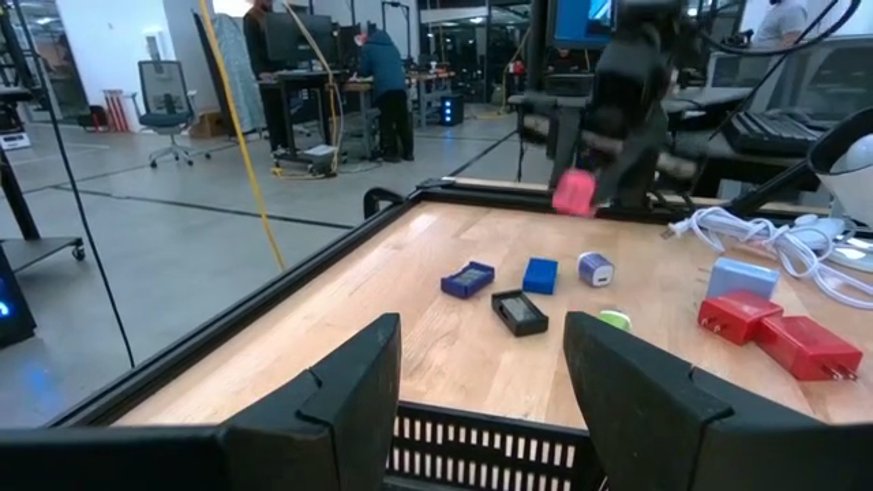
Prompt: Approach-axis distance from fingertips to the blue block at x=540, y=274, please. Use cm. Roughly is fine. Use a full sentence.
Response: For the fingertips to be even with the blue block at x=540, y=274, the arm must advance 37 centimeters.

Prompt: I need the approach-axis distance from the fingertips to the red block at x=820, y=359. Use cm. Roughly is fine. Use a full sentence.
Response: The forward distance from the fingertips along the tool axis to the red block at x=820, y=359 is 21 centimeters.

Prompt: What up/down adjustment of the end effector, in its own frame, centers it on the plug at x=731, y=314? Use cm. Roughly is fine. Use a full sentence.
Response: The up/down offset of the plug at x=731, y=314 from the tool axis, in the gripper's frame, is 14 centimeters down.

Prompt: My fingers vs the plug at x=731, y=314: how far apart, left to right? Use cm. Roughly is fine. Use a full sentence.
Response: The horizontal offset in the image from the tool tip to the plug at x=731, y=314 is 26 centimeters to the right.

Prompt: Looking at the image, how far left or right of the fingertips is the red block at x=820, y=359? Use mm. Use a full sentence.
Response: The left-right offset of the red block at x=820, y=359 with respect to the end effector is 296 millimeters to the right.

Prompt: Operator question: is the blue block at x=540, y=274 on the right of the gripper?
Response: yes

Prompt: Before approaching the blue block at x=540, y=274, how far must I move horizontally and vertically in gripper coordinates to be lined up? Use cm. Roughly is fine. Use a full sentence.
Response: To center the blue block at x=540, y=274 on the tool axis, the gripper moves 10 centimeters to the right and 14 centimeters down.

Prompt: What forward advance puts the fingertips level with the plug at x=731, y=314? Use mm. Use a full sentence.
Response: In the gripper's forward direction, the gap from the tips to the plug at x=731, y=314 measures 264 millimeters.

